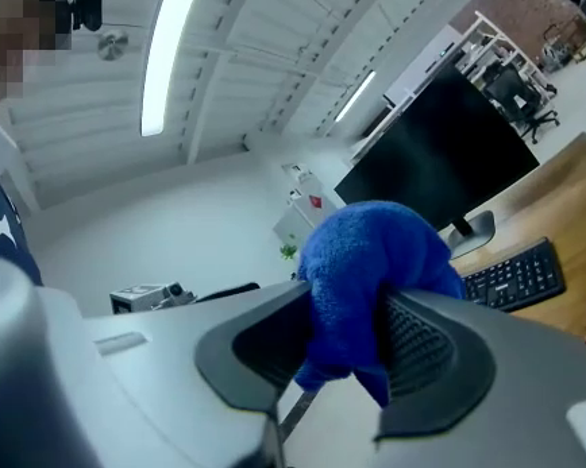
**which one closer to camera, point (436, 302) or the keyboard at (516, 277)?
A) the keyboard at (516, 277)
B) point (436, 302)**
B

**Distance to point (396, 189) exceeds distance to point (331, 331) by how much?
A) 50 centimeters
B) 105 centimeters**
A

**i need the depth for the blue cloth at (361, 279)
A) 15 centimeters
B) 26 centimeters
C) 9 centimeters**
C

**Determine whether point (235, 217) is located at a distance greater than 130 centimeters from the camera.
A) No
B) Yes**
B

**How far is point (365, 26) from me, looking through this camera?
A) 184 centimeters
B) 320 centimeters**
A

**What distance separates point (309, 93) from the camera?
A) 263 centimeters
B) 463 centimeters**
A

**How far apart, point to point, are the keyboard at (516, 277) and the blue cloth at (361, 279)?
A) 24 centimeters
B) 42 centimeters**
B

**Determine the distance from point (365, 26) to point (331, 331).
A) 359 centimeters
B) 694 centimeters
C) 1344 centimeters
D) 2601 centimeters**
A

